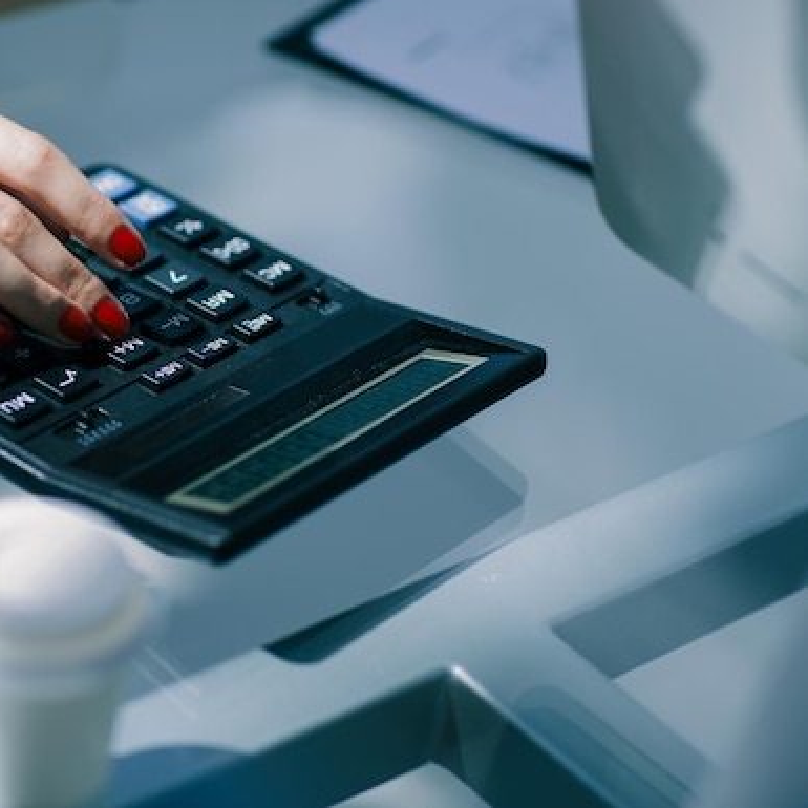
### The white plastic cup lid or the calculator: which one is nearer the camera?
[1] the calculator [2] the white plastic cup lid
[2] the white plastic cup lid

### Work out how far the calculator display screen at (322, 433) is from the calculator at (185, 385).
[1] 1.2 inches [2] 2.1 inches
[2] 2.1 inches

